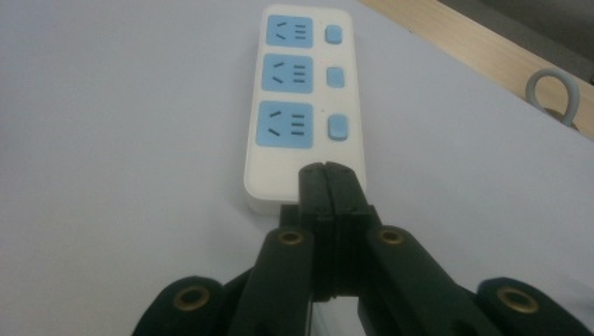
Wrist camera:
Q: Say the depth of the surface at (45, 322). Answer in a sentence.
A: The distance between the lens and the surface at (45, 322) is 15.9 cm.
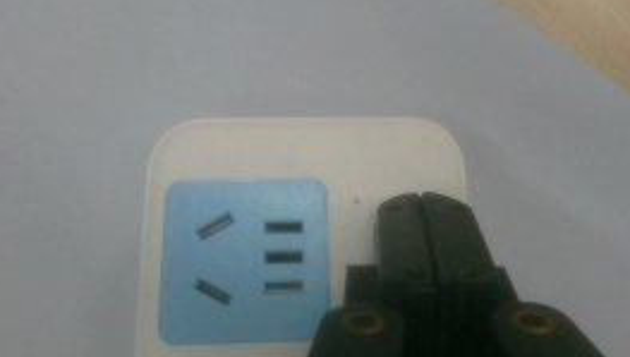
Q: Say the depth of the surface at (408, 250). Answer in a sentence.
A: The distance between the lens and the surface at (408, 250) is 8.3 cm.
